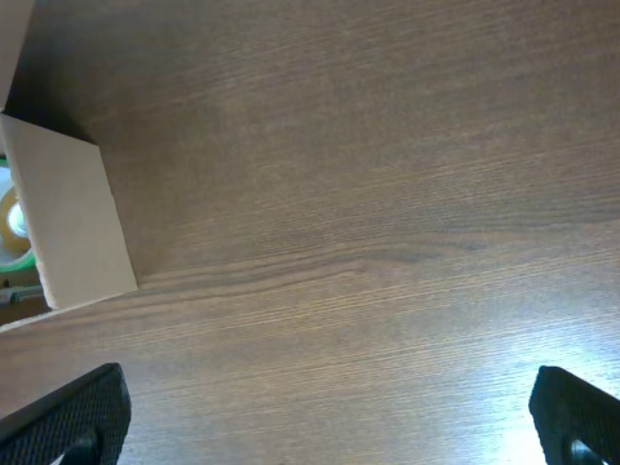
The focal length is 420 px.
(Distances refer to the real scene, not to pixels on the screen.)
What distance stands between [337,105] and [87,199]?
0.22 metres

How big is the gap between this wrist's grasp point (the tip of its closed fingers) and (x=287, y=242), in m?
0.27

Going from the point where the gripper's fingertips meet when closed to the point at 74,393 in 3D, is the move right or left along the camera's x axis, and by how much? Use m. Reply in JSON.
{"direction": "left", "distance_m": 0.048}

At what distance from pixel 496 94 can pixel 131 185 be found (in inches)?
12.84

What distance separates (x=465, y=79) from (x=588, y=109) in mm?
102

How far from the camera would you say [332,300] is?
0.36 metres

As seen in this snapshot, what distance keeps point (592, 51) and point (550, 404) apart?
356 millimetres

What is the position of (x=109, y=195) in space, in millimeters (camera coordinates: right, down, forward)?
(-177, -33, 380)

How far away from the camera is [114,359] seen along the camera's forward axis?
1.259 feet

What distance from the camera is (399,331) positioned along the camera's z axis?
0.35 metres

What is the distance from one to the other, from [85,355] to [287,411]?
18.9 centimetres

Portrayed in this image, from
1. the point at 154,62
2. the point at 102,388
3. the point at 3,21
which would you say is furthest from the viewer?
the point at 154,62

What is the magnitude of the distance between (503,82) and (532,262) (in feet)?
0.50

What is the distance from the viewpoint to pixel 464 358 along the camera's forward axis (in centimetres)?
34.0

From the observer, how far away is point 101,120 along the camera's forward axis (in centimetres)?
38.8

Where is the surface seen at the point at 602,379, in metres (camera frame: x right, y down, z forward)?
(0.238, 0.119, 0.325)

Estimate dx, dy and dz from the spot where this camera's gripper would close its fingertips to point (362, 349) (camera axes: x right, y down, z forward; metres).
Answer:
(0.039, 0.064, 0.258)

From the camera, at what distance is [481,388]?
0.34 m

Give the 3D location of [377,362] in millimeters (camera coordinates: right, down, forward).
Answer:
(58, 109, 350)

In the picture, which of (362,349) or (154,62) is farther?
(154,62)

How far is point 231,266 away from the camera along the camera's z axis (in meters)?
0.37

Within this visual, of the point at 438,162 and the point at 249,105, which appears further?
the point at 249,105

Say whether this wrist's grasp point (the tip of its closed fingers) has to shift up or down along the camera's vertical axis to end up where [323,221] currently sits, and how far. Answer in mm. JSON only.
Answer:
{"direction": "up", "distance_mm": 44}

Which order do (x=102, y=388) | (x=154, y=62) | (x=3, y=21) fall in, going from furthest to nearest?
(x=154, y=62) → (x=3, y=21) → (x=102, y=388)

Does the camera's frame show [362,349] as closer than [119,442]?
No

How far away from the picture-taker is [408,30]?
35.0 cm

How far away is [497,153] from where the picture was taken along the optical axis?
338 millimetres
